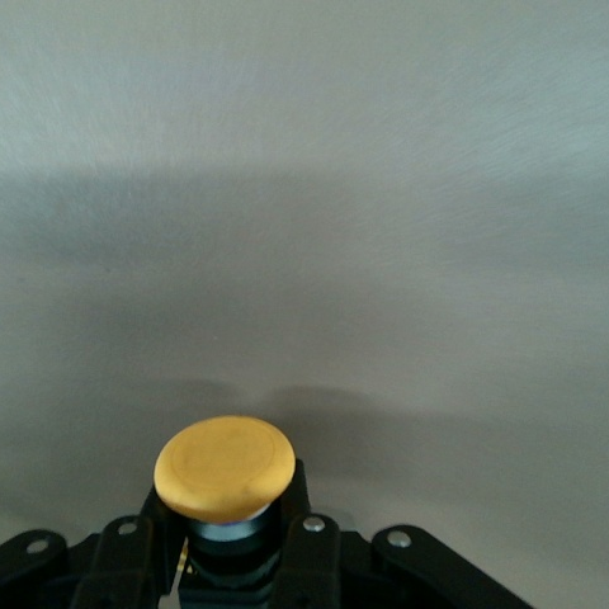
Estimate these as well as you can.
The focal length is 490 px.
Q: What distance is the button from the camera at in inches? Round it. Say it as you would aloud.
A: five inches
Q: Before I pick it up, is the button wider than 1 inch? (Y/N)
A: Y
